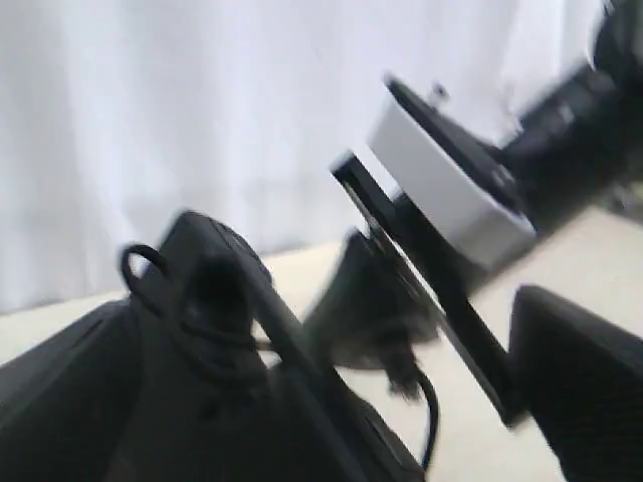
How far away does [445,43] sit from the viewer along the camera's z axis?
747 mm

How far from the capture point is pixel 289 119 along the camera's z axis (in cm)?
68.0

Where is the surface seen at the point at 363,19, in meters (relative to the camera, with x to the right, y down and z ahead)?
(0.058, -0.263, 0.658)

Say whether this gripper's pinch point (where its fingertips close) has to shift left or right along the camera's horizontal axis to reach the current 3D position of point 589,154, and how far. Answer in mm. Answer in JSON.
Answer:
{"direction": "right", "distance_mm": 102}

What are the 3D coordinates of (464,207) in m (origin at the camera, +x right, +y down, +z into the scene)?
(0.050, -0.004, 0.169)

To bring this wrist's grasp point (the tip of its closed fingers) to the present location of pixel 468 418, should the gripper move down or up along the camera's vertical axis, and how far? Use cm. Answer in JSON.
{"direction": "down", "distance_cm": 14.8}

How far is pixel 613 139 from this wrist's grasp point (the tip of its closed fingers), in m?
0.143

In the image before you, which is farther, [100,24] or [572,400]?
[100,24]

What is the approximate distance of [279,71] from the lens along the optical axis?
640 millimetres

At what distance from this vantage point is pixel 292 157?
711 millimetres

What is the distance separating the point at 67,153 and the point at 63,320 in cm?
18.2

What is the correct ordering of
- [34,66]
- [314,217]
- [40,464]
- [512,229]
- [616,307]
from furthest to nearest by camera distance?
[314,217] → [616,307] → [34,66] → [512,229] → [40,464]

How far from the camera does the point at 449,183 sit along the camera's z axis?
173 millimetres

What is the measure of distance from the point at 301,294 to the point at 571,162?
1.485 feet

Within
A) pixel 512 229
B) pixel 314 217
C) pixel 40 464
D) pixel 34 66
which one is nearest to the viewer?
pixel 40 464

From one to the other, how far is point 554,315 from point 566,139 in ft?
0.391

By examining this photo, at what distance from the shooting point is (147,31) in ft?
1.768

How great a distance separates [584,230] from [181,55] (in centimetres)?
71.2

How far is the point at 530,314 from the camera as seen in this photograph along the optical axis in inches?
4.22

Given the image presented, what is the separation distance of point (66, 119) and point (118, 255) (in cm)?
18.1

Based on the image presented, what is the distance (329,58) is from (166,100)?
223 millimetres

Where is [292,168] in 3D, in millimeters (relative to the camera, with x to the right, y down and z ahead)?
(-39, -74, 720)

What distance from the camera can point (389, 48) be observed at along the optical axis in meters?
0.699

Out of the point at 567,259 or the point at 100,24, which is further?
the point at 567,259

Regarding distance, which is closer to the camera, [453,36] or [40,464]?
[40,464]

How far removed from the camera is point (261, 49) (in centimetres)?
61.4

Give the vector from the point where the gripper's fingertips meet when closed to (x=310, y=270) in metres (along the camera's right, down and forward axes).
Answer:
(-0.014, 0.039, 0.551)
